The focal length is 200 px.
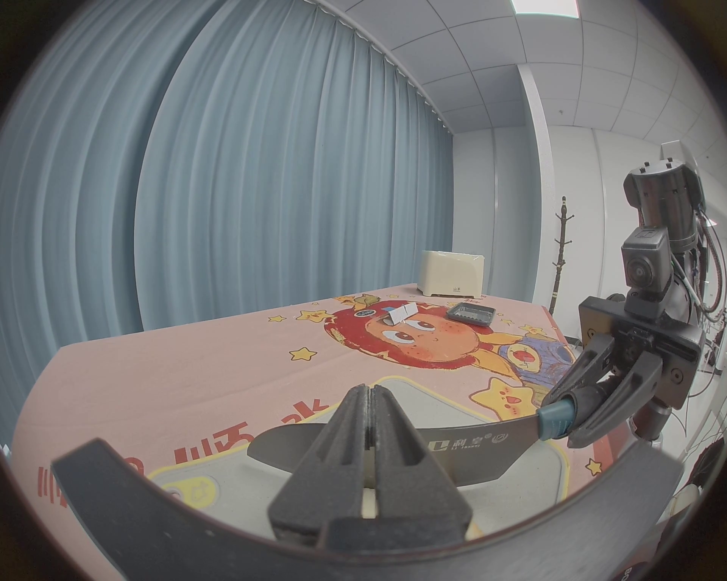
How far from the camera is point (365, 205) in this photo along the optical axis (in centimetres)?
134.3

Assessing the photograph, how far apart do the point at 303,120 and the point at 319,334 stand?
46.19 inches

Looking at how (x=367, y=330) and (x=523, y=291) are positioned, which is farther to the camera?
(x=523, y=291)

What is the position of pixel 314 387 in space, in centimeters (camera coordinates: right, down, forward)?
(-5.2, 10.5, 19.3)

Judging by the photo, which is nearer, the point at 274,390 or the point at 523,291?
the point at 274,390

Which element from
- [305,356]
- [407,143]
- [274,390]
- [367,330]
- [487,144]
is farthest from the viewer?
[487,144]

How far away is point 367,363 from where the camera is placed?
24.9cm

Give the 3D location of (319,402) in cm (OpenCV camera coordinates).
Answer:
(-4.2, 10.9, 17.1)

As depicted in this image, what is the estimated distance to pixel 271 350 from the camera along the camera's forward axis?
260 millimetres

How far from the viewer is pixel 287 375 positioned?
20.7cm

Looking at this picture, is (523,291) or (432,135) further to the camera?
(523,291)

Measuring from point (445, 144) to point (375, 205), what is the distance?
188.9 cm

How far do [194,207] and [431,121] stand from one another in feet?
8.65

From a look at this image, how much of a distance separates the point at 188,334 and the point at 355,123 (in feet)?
5.00

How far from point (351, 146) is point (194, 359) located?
1.42 meters

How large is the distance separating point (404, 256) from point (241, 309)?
1.43 m

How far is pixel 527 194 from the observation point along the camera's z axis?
6.385 ft

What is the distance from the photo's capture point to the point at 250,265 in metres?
0.83

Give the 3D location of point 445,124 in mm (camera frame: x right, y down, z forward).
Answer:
(1161, -2353, 2173)

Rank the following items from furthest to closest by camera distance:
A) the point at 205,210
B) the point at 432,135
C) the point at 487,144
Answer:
the point at 487,144, the point at 432,135, the point at 205,210

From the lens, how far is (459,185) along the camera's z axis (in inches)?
99.29

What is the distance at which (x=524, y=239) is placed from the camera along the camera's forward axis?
206.7cm

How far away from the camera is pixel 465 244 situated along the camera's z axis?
2612 millimetres
